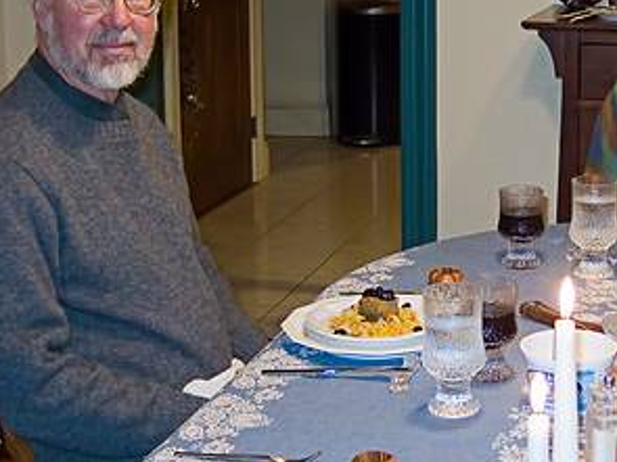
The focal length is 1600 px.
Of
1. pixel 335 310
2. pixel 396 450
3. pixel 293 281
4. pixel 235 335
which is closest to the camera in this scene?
pixel 396 450

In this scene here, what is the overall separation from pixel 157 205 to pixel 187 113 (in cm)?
348

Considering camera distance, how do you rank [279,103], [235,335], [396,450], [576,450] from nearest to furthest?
[576,450] → [396,450] → [235,335] → [279,103]

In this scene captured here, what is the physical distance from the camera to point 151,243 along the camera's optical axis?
2.57 m

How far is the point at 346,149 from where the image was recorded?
308 inches

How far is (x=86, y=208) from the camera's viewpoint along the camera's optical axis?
248 centimetres

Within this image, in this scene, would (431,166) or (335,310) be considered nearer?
(335,310)

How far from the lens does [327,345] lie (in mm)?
2187

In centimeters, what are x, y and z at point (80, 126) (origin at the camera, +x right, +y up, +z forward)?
(-35, 16, 255)

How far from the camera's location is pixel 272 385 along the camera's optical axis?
82.3 inches

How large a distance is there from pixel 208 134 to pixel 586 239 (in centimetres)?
394

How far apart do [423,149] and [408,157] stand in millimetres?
50

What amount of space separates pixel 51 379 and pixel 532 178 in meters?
2.50

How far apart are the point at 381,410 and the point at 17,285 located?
631 millimetres

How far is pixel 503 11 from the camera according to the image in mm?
4522

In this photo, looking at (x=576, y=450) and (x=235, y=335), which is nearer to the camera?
(x=576, y=450)

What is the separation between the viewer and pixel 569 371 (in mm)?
1327

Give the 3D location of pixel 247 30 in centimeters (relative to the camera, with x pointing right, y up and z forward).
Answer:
(-25, 83, 666)

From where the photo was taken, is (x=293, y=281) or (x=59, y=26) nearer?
(x=59, y=26)

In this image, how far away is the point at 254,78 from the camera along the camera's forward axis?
6815 mm

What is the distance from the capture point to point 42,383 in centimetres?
233

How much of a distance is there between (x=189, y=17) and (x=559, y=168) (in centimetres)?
223

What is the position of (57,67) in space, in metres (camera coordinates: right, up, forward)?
(-0.39, 0.25, 2.56)
